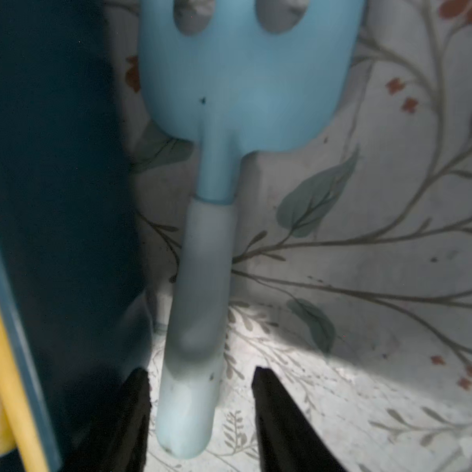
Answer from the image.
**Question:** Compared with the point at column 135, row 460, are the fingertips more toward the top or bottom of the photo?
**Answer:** Top.

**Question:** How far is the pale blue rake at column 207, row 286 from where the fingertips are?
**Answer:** About 3.3 centimeters.

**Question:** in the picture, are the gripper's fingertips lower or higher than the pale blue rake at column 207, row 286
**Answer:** Lower.

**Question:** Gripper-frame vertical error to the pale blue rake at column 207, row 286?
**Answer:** Up 3.0 centimeters.

